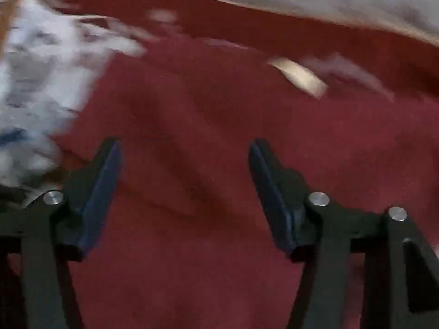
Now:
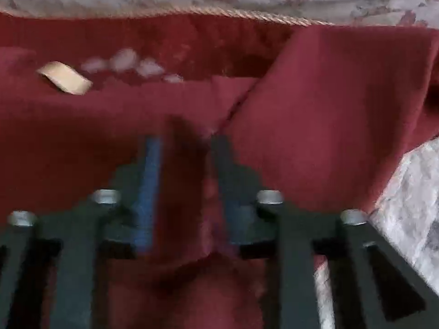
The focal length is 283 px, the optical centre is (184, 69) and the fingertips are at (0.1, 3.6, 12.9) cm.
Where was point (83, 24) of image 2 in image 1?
[299, 24]
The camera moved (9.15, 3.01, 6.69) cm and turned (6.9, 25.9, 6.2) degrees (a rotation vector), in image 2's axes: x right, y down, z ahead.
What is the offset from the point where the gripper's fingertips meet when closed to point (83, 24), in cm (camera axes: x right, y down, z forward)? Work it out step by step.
Same point in image 1: (299, 24)
Lens distortion: too large to triangulate
Estimated depth: about 31.1 cm
Right of the camera: about -11.7 cm
Down from the camera: about -5.3 cm
Offset = (right, down, depth) - fingertips = (-11.7, -5.3, 31.1) - (0.1, 3.6, 12.9) = (-11.8, -8.9, 18.2) cm
Between the fingers? no
